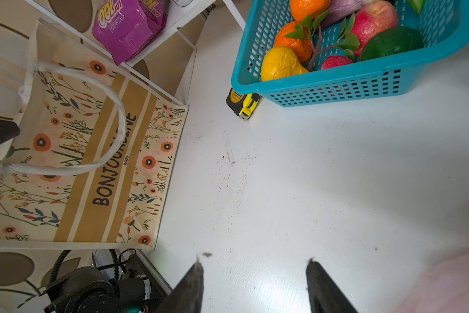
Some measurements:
Which way, right or left, would the thick woven handle seen at (74, 170) travel in the picture if someone kicked it straight at the yellow fruit seen at (281, 65)?
right
Would a small leftward step of the gripper, as seen by the wrist camera, shrink its side-to-side gap to the yellow fruit seen at (281, 65)?
no
If image x increased to the left instead, would the x of the tape measure seen at (242, 103) minus the x of the thick woven handle seen at (74, 170) be negative or positive?
negative
